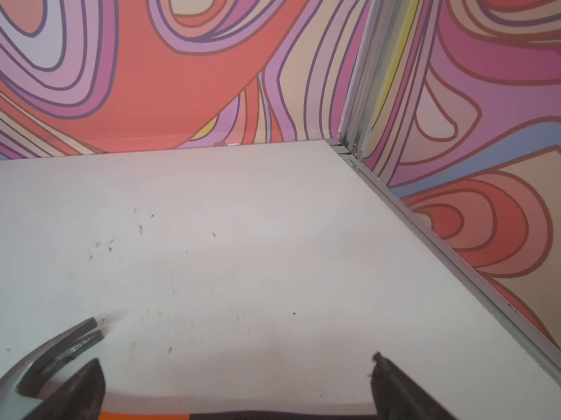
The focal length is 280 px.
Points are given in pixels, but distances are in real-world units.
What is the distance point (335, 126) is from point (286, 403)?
43.3 centimetres

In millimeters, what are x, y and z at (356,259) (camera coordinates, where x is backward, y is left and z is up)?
(-267, -68, -43)

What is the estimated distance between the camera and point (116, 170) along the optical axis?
327mm

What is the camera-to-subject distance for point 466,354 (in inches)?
8.25

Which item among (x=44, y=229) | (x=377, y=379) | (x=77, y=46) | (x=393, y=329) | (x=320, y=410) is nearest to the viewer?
(x=377, y=379)

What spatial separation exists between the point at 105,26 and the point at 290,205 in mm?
309

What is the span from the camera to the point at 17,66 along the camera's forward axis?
0.306m

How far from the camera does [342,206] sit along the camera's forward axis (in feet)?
1.078

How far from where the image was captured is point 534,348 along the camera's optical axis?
9.69 inches

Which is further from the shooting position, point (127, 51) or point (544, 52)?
point (127, 51)

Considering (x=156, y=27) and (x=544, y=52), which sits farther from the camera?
(x=156, y=27)

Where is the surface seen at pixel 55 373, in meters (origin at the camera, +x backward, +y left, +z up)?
(-0.151, 0.141, -0.096)

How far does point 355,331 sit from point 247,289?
8.5cm

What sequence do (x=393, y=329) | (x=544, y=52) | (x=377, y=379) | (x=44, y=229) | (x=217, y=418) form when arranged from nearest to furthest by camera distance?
(x=377, y=379) → (x=217, y=418) → (x=393, y=329) → (x=44, y=229) → (x=544, y=52)

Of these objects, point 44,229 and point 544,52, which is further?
point 544,52

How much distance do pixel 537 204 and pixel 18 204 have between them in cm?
50.2

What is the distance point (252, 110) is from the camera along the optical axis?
17.31 inches

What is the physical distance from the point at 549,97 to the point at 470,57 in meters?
0.088

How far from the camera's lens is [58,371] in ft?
0.499

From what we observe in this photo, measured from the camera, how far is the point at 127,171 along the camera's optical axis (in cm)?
32.7

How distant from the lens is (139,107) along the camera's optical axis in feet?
1.240

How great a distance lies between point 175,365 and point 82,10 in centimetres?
38.6

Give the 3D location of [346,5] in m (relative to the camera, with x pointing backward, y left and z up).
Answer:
(-0.413, -0.089, 0.268)
